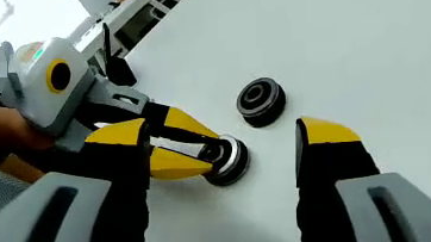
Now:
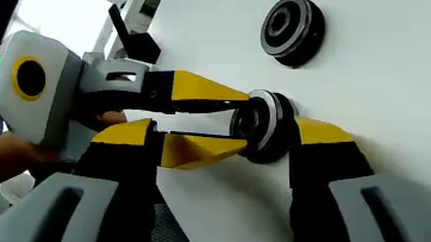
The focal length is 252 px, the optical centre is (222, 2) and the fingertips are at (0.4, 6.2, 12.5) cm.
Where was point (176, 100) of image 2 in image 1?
[166, 126]
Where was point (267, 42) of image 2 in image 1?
[241, 104]
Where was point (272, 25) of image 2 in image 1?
[248, 94]
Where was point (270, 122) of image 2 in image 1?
[230, 158]
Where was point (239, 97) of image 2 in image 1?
[212, 135]
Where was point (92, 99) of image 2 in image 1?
[96, 108]
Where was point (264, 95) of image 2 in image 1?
[230, 139]
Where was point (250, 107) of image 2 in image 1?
[218, 144]
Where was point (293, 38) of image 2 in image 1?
[261, 107]
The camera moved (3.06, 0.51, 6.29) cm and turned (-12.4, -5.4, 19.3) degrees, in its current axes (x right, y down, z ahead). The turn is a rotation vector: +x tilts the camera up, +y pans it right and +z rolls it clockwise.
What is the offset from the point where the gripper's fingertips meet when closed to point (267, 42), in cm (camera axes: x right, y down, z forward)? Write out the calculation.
Match in image 1: (241, 104)
Lens distortion: too large to triangulate
Estimated depth ≈ 15.8 cm
Right of the camera = (x − centre x) × depth / focal length = (267 − 222) × 15.8 / 252 = 2.8 cm
Down from the camera = (y − centre y) × depth / focal length = (42 − 2) × 15.8 / 252 = 2.5 cm
Offset = (right, down, depth) − fingertips = (2.8, 2.5, 15.8) − (0.4, 6.2, 12.5) = (2.4, -3.7, 3.3) cm
Between the fingers? no
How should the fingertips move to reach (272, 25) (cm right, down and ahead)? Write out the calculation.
Match in image 1: (248, 94)
Lens distortion: too large to triangulate
Estimated depth ≈ 15.8 cm
Right of the camera = (x − centre x) × depth / focal length = (272 − 222) × 15.8 / 252 = 3.1 cm
Down from the camera = (y − centre y) × depth / focal length = (25 − 2) × 15.8 / 252 = 1.4 cm
Offset = (right, down, depth) − fingertips = (3.1, 1.4, 15.8) − (0.4, 6.2, 12.5) = (2.7, -4.8, 3.3) cm
Between the fingers? no
